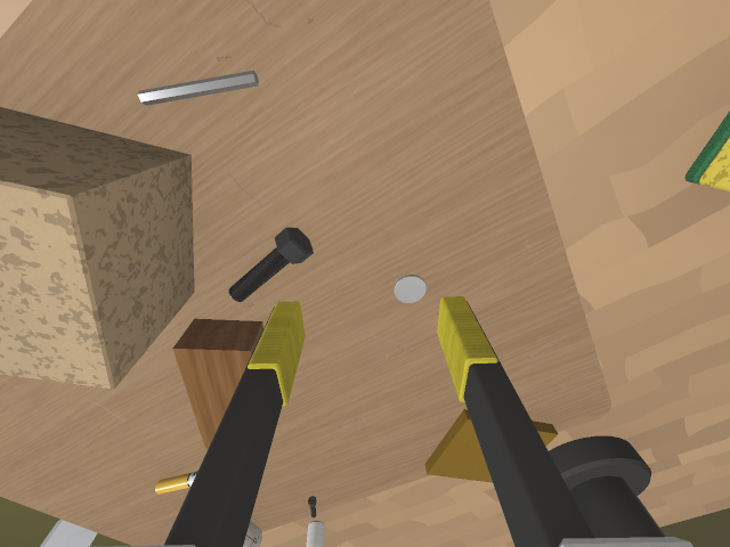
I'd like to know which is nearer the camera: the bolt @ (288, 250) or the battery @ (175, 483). the bolt
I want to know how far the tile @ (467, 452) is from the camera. 24.0 cm
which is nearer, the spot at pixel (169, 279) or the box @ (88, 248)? the box @ (88, 248)
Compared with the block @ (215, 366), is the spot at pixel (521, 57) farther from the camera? no
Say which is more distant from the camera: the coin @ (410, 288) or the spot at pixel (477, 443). the spot at pixel (477, 443)
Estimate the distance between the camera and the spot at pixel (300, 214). 14.6 cm
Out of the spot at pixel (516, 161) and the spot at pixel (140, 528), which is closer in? the spot at pixel (516, 161)
